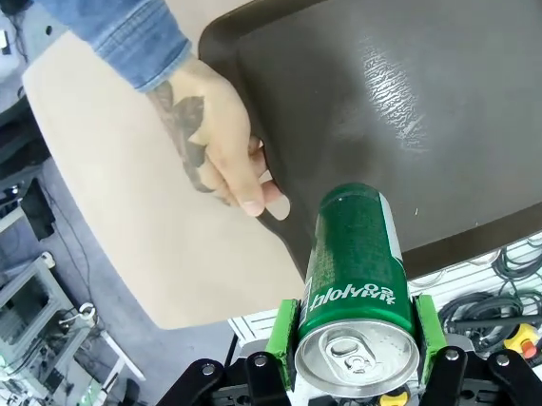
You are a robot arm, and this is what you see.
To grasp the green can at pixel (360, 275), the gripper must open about 4.2cm.
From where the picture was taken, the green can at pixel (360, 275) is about 13.1cm away.
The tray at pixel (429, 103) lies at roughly 27.1cm from the camera.
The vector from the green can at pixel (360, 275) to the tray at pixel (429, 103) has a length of 20.2cm.
